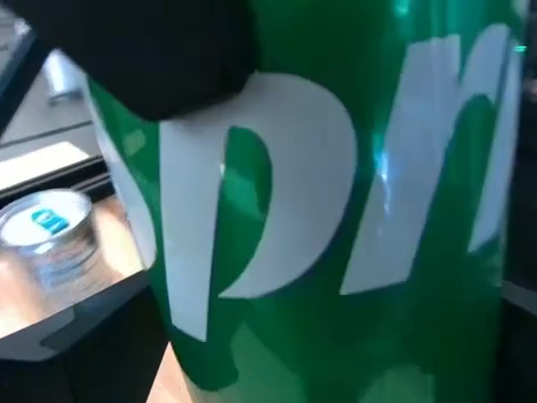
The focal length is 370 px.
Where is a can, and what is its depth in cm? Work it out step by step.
Pixel: (40, 228)
Edges: (20, 199), (89, 268)
Size in the image = sqrt((89 - 20)**2 + (268 - 199)**2) = 98 px
Actual size ~ 5.9 cm
Depth = focal length * actual size / size in the image = 370 * 5.9 / 98 = 22.3 cm
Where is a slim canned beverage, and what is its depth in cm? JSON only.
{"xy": [323, 185], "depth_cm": 5.0}
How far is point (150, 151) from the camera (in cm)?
5.5
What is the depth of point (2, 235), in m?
0.20
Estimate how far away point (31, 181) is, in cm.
45.0
